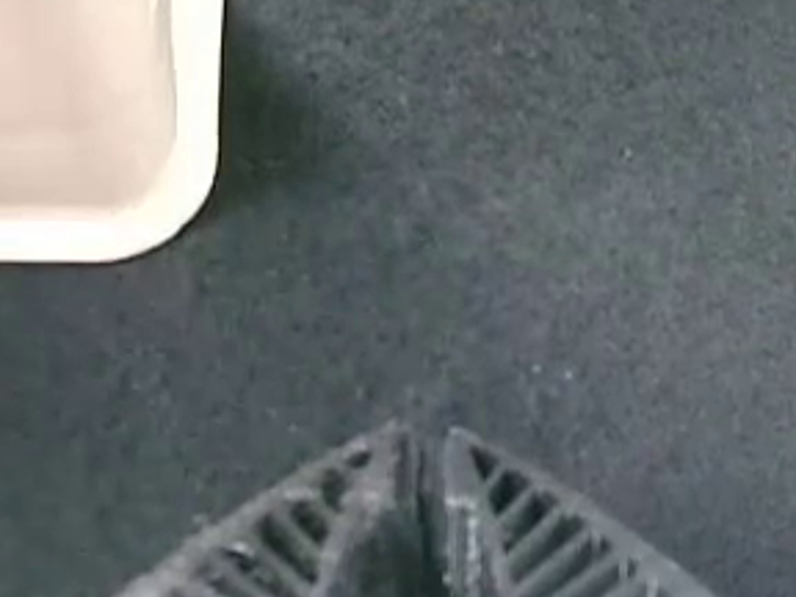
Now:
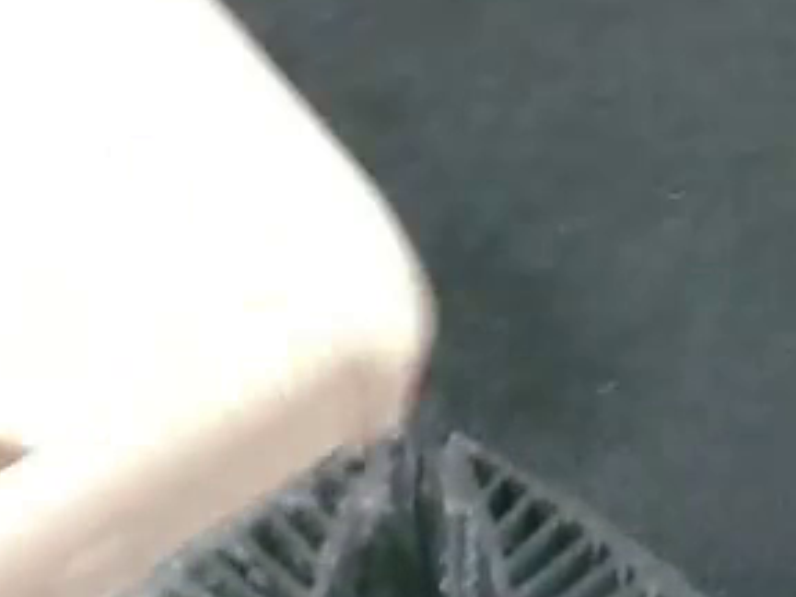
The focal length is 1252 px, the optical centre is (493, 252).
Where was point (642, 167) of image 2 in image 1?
[590, 127]
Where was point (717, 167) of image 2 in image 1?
[671, 117]
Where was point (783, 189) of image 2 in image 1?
[746, 132]
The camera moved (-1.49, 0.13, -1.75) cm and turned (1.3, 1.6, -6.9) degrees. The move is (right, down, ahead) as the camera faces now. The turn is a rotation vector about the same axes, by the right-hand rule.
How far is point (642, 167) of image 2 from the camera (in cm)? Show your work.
In image 1: (590, 127)
Lens distortion: small
Corrected for the turn = (590, 127) rotated by (-1.3, -1.6, 6.9) degrees = (567, 166)
Parallax in x = 567 - 642 = -75 px
Pixels from centre = 567 - 493 = 74 px
Depth = (focal length * move right - pixels from centre * move ahead) / parallax = (1252 * (-1.49) - 74 * (-1.75)) / (-75) = (-1865.48 - (-129.5)) / (-75) = -1735.98 / (-75) = 23.1 cm
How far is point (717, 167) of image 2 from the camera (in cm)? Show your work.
In image 1: (671, 117)
Lens distortion: small
Corrected for the turn = (671, 117) rotated by (-1.3, -1.6, 6.9) degrees = (648, 166)
Parallax in x = 648 - 717 = -69 px
Pixels from centre = 648 - 493 = 155 px
Depth = (focal length * move right - pixels from centre * move ahead) / parallax = (1252 * (-1.49) - 155 * (-1.75)) / (-69) = (-1865.48 - (-271.25)) / (-69) = -1594.23 / (-69) = 23.1 cm
